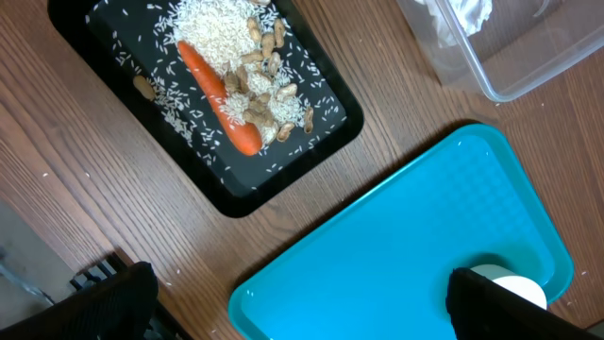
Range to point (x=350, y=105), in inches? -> I'd say 13.4in.
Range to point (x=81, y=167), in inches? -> I'd say 13.6in.
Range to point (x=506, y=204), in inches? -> I'd say 15.8in.
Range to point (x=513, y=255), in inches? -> I'd say 16.7in.
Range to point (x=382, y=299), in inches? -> I'd say 16.8in.
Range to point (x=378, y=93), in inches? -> I'd say 13.8in.
